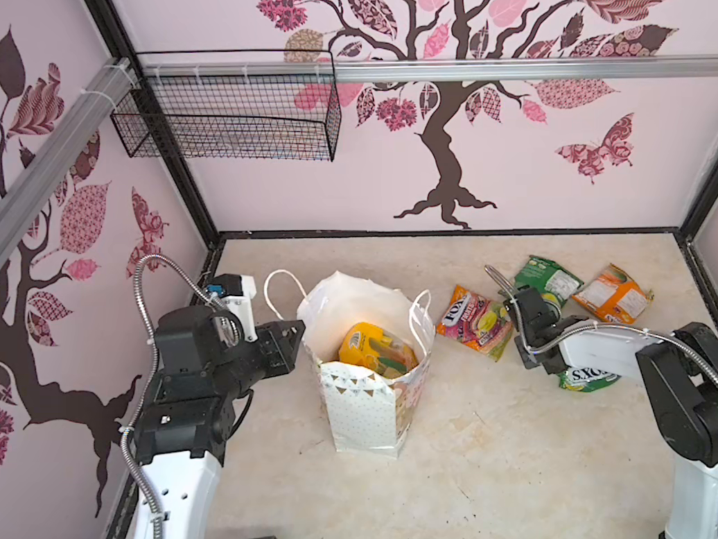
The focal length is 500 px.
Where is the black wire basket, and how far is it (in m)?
(288, 100), 0.956 m
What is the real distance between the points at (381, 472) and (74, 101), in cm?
78.0
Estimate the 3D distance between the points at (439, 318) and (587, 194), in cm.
48.3
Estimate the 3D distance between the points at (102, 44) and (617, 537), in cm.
118.9
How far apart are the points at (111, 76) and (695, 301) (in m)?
1.220
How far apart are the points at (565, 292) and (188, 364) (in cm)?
78.5
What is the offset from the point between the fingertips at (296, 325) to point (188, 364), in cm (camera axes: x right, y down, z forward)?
-5.8, 2.2, -21.4
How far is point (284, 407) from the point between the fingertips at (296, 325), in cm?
27.1
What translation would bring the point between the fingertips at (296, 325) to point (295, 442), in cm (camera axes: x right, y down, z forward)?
-4.4, 22.3, 15.6
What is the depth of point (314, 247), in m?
1.196
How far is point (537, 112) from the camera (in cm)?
105.2
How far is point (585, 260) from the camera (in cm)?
118.5
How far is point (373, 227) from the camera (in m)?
1.273
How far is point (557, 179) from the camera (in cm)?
118.3
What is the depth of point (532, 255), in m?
1.175
